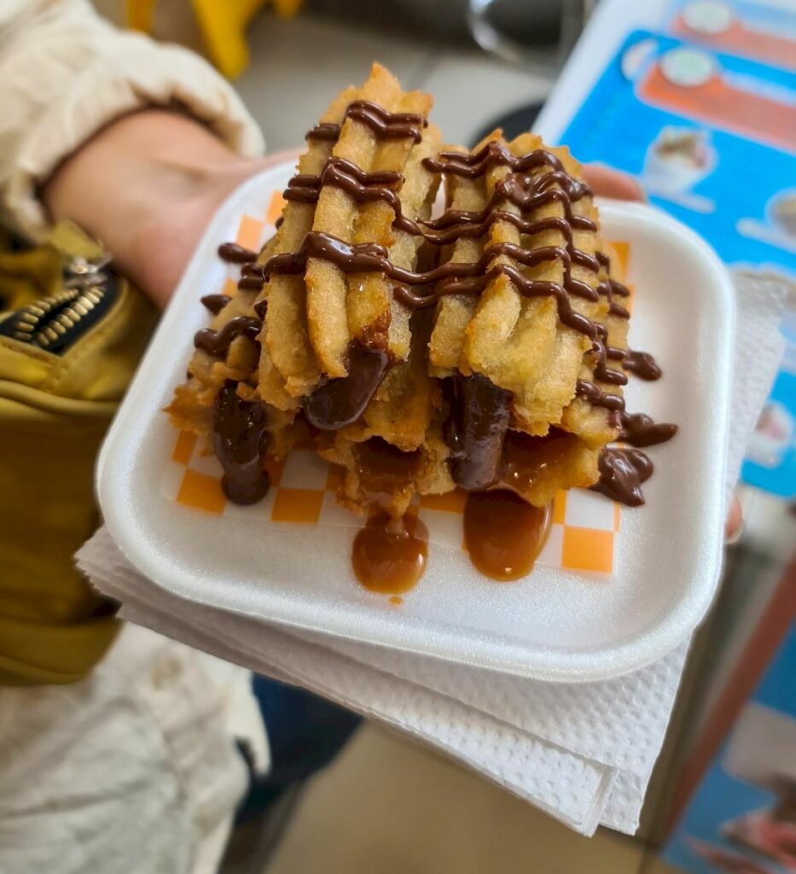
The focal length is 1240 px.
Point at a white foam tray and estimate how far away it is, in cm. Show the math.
Pixel: (451, 585)
Edge pixels: (107, 519), (723, 475)
Size in pixels = √((723 - 107)² + (519 - 475)²) = 618 px
Physical size ≈ 15.1 cm
Distance = focal length × physical size / size in pixels = 1240 × 15.1 / 618 = 30.3 cm
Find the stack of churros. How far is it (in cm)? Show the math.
Pixel: (424, 334)
Edge pixels: (284, 194), (641, 502)
Size in pixels = √((641 - 284)² + (502 - 194)²) = 472 px
Physical size ≈ 10.9 cm
Distance = focal length × physical size / size in pixels = 1240 × 10.9 / 472 = 28.6 cm
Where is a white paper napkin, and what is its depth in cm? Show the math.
Pixel: (465, 701)
Edge pixels: (124, 617), (685, 643)
Size in pixels = √((685 - 124)² + (643 - 617)²) = 562 px
Physical size ≈ 13.4 cm
Distance = focal length × physical size / size in pixels = 1240 × 13.4 / 562 = 29.6 cm
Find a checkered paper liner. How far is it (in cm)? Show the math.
Pixel: (319, 478)
Edge pixels: (183, 433), (612, 548)
Size in pixels = √((612 - 183)² + (548 - 433)²) = 444 px
Physical size ≈ 11.2 cm
Distance = focal length × physical size / size in pixels = 1240 × 11.2 / 444 = 31.3 cm
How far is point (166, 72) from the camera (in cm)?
40.6
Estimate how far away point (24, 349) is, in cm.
31.5
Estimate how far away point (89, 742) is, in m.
0.345
